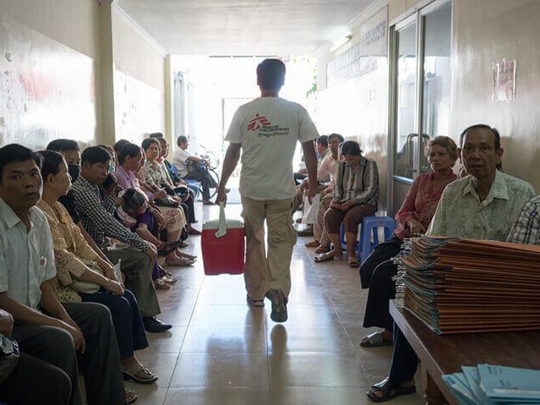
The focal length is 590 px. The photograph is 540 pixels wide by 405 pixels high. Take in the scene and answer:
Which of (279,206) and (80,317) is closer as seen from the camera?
(80,317)

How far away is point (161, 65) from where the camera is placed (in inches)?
430

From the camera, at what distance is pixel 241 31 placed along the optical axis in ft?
28.0

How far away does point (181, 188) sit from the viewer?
6.73 meters

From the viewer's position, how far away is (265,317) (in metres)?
3.80

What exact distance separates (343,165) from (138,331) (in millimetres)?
3353

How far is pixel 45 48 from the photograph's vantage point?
426 cm

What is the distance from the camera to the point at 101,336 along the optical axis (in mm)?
2322

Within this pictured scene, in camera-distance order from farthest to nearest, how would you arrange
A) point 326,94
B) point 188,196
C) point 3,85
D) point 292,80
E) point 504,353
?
point 292,80 → point 326,94 → point 188,196 → point 3,85 → point 504,353

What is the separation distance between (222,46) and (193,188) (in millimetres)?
3029

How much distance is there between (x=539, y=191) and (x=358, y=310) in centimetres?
139

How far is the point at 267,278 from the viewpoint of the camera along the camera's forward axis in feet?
12.8

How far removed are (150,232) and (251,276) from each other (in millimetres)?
1075

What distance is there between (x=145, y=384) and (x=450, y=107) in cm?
312

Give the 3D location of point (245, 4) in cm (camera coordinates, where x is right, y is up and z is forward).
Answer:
(-28, 225, 667)

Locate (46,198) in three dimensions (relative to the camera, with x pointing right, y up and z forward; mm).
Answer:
(-997, 19, 2603)

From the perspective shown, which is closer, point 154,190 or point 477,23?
point 477,23

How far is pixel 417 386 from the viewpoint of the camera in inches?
110

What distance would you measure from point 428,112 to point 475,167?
10.2 feet

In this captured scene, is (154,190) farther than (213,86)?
No

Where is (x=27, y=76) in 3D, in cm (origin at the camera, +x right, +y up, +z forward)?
(-162, 84, 388)

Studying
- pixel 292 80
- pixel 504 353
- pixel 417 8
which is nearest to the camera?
pixel 504 353

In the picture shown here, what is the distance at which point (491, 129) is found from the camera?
7.89ft
